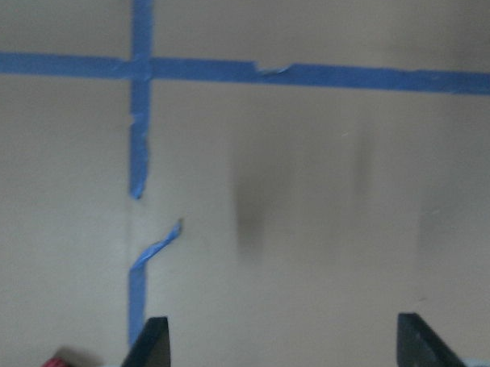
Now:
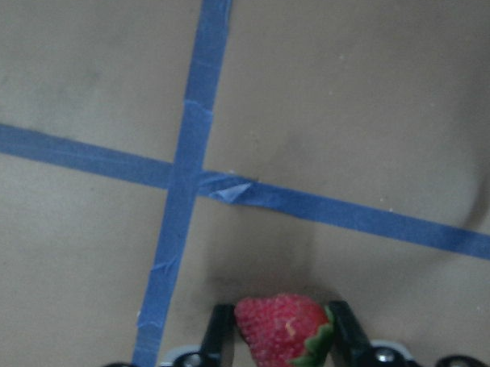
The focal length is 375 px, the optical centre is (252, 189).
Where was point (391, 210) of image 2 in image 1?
out of view
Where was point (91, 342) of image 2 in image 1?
out of view
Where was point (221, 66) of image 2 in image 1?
out of view
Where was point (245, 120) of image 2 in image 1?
out of view
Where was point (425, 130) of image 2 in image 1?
out of view
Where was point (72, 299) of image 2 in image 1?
out of view
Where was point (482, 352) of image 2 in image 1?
out of view
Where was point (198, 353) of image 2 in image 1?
on the gripper
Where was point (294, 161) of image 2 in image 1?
out of view
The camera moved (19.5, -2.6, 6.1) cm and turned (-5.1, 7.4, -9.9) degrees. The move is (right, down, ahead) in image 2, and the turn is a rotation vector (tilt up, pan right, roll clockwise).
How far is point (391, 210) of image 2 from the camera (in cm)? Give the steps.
Same point in image 1: out of view, so can't triangulate
Estimated depth ≈ 14.1 cm
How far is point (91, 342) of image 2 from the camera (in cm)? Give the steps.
Same point in image 1: out of view, so can't triangulate
Estimated depth ≈ 15.1 cm
